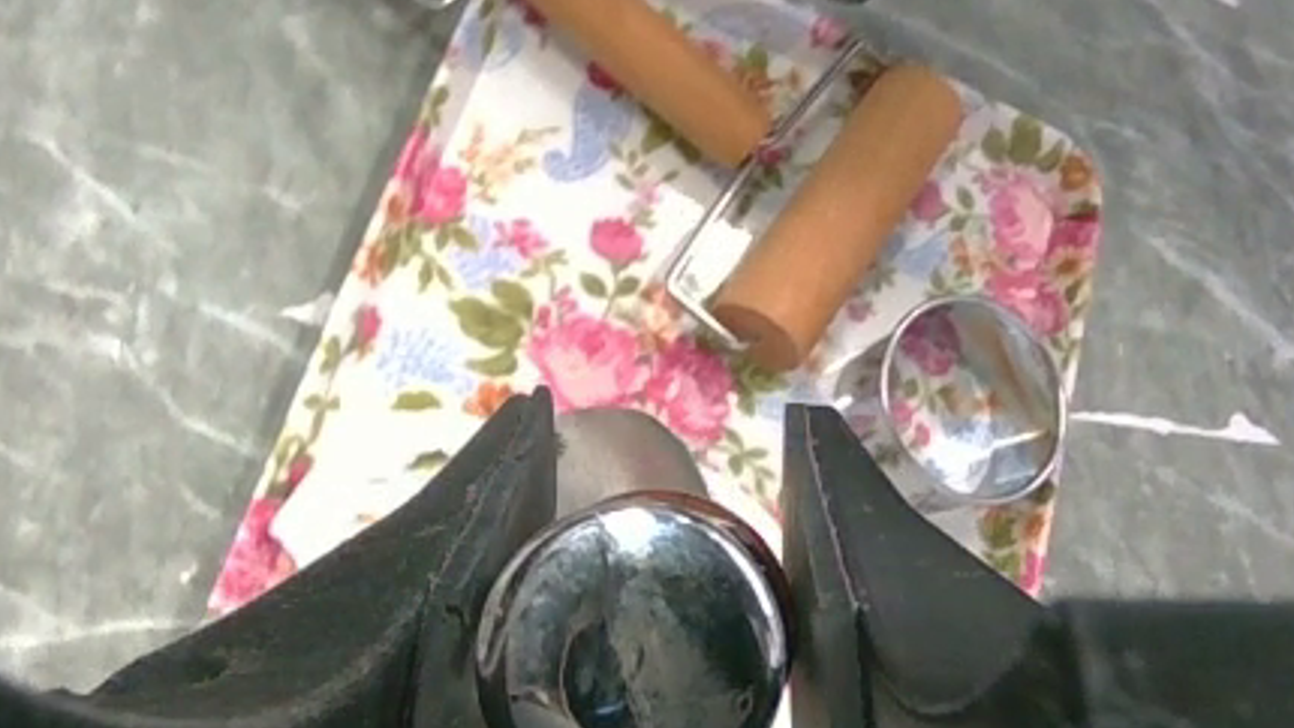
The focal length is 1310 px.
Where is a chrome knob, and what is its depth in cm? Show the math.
Position in the image: (639, 651)
Edge pixels: (498, 584), (770, 719)
Span in pixels = √((770 - 498)² + (719 - 584)²) = 304 px
Physical span ≈ 2.3 cm
Depth = focal length × physical span / span in pixels = 1310 × 2.3 / 304 = 9.9 cm
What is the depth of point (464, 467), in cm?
12.4
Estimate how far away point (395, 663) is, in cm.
7.7
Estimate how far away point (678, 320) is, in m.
0.379
